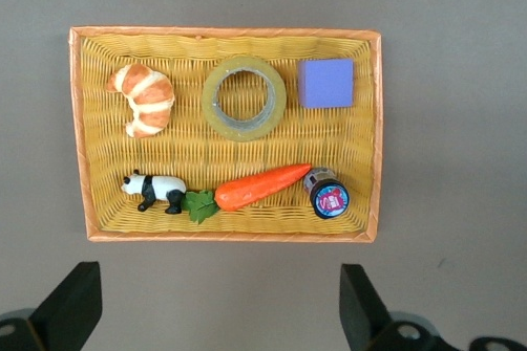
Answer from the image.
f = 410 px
To crop the tape out of this picture while leaving the blue cube at [324, 80] in, which edge, left or right, should the crop come from? Format: JSON
=> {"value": "left"}
If this photo were cropped to just its right half, would most of the croissant survive the crop? Format: JSON
=> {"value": "no"}
Splitting the picture with one vertical line so the blue cube at [324, 80] and the tape land on different sides, which side gets the tape: right or left? Format: JSON
=> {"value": "left"}
For someone standing in front of the camera and facing it, is the croissant to their left or right? Format: JSON
=> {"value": "right"}
